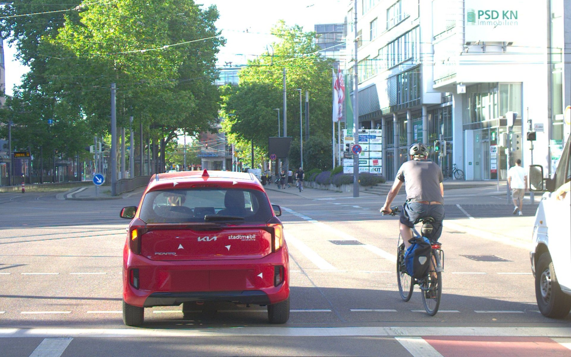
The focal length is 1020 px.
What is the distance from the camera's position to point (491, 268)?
16178 millimetres

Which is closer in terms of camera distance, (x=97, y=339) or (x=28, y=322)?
(x=97, y=339)

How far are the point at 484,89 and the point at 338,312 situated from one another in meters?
61.9

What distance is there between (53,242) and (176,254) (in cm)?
1340

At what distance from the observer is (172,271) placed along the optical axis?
916cm

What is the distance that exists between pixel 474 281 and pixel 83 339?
6.72 metres

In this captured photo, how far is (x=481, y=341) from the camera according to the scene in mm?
9134

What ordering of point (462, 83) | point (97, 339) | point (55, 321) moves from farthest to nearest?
point (462, 83), point (55, 321), point (97, 339)

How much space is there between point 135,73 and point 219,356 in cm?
5611

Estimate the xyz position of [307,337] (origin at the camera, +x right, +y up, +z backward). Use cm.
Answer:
(21, -147, -930)

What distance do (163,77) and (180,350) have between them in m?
55.0

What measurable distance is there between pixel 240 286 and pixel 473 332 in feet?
7.52

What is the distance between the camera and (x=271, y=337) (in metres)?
9.29

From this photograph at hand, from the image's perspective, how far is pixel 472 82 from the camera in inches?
2794

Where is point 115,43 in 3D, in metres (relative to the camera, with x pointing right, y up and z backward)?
(-10.28, 7.96, -62.36)

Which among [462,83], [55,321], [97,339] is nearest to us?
[97,339]

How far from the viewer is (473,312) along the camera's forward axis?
36.3 ft

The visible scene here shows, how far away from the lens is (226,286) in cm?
925

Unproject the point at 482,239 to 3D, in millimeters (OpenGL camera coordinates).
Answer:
(4448, -1432, -22818)

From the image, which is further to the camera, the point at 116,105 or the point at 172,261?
the point at 116,105

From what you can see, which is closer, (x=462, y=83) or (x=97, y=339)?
(x=97, y=339)

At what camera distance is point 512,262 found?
684 inches

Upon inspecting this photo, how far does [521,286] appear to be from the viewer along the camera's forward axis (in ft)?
45.6
